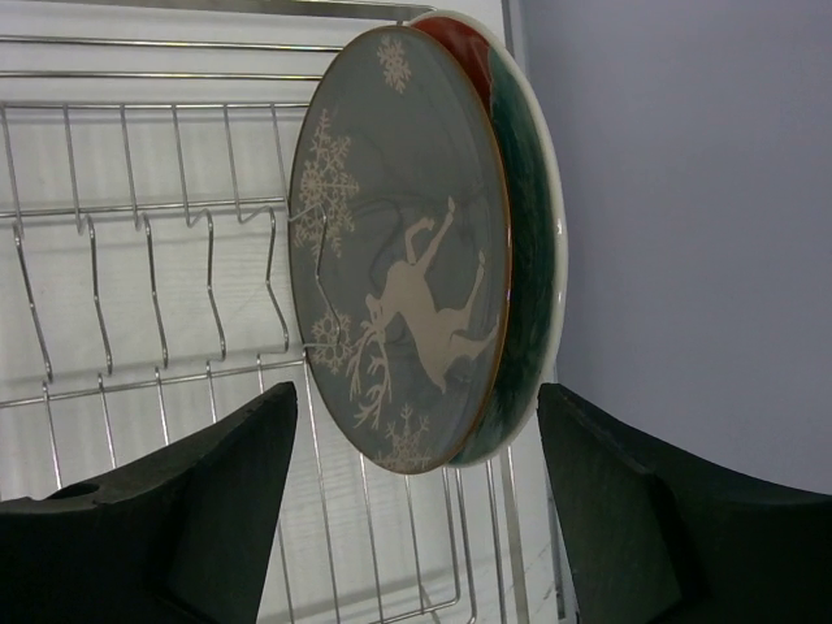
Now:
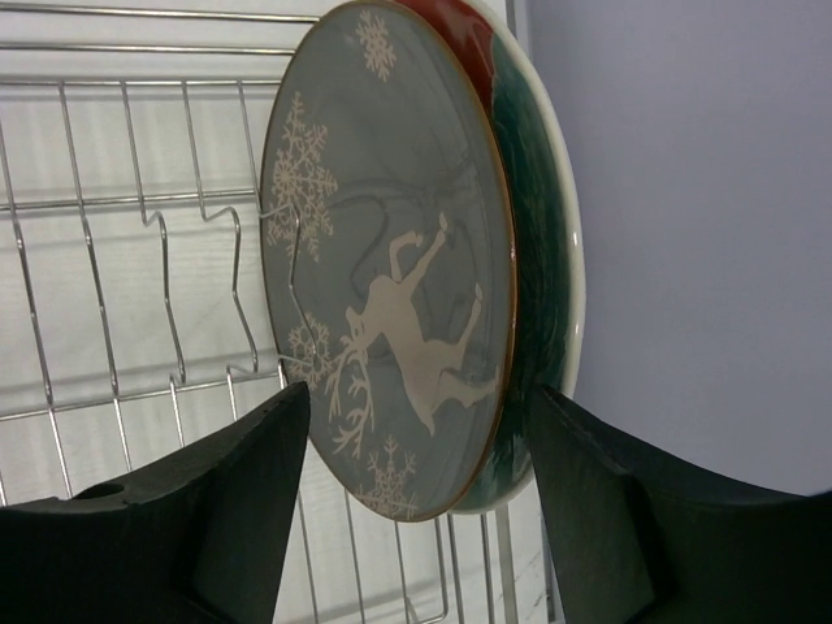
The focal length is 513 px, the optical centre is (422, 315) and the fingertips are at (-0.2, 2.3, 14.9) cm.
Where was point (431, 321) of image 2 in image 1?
[442, 294]
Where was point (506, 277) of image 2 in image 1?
[503, 240]
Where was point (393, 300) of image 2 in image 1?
[408, 281]
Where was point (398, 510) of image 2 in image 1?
[414, 464]
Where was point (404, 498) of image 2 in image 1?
[419, 453]
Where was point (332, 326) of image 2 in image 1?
[352, 315]
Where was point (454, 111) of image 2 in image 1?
[460, 110]
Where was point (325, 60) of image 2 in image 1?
[349, 81]
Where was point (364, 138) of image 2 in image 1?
[383, 142]
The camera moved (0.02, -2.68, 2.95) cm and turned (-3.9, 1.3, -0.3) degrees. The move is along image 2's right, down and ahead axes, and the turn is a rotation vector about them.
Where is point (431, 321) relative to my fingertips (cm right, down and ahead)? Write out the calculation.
Match in image 1: (442, 294)
Lens distortion: small
With the camera's turn undone = (442, 294) rotated by (3.9, -1.3, 0.3) degrees = (431, 259)
Parallax in y = 259 - 321 = -62 px
Pixels from centre = 259 - 315 = -56 px
Depth = (focal length * move down - pixels from centre * move ahead) / parallax = (513 * (-2.68) - (-56) * 2.95) / (-62) = (-1374.84 - (-165.2)) / (-62) = -1209.64 / (-62) = 19.5 cm
Right of the camera = (x - centre x) * depth / focal length = (431 - 422) * 19.5 / 513 = 0.3 cm
Down from the camera = (y - centre y) * depth / focal length = (321 - 315) * 19.5 / 513 = 0.2 cm
Offset = (right, down, depth) - fingertips = (0.3, 0.2, 19.5) - (-0.2, 2.3, 14.9) = (0.5, -2.1, 4.6) cm
Between the fingers? no
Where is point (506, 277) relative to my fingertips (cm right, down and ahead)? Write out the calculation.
Match in image 1: (503, 240)
Lens distortion: small
With the camera's turn undone = (503, 240) rotated by (3.9, -1.3, 0.3) degrees = (493, 205)
Parallax in y = 205 - 277 = -72 px
Pixels from centre = 205 - 315 = -110 px
Depth = (focal length * move down - pixels from centre * move ahead) / parallax = (513 * (-2.68) - (-110) * 2.95) / (-72) = (-1374.84 - (-324.5)) / (-72) = -1050.34 / (-72) = 14.6 cm
Right of the camera = (x - centre x) * depth / focal length = (506 - 422) * 14.6 / 513 = 2.4 cm
Down from the camera = (y - centre y) * depth / focal length = (277 - 315) * 14.6 / 513 = -1.1 cm
Offset = (right, down, depth) - fingertips = (2.4, -1.1, 14.6) - (-0.2, 2.3, 14.9) = (2.6, -3.4, -0.3) cm
Between the fingers? no
